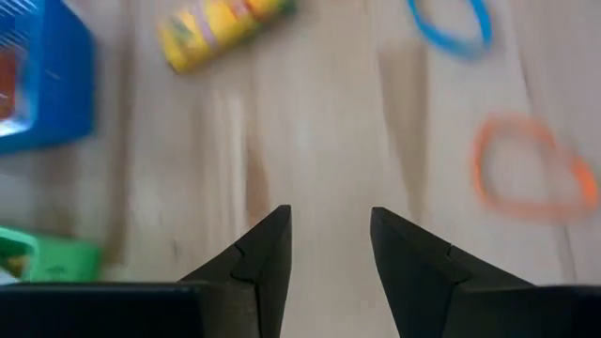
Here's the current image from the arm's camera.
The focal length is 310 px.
move needed by the fingertips to reach the green basket at (63, 259), gripper frame
A. left by 15.7 cm, down by 5.9 cm, forward by 5.8 cm
B. right by 15.7 cm, up by 5.9 cm, forward by 5.8 cm
C. left by 15.7 cm, up by 5.9 cm, forward by 5.8 cm
D. right by 15.7 cm, down by 5.9 cm, forward by 5.8 cm
Answer: A.
How big is the sideways gap from the hand to the blue basket at (47, 36), and which way?
A. right by 17.4 cm
B. left by 17.4 cm
Answer: B.
From the end effector's own viewpoint, up or down to point at the blue basket at (47, 36)?
A. down
B. up
Answer: B.
How far ahead along the tool axis is the blue basket at (47, 36) from the TCP?
A. 11.3 cm
B. 17.5 cm
C. 26.9 cm
Answer: A.
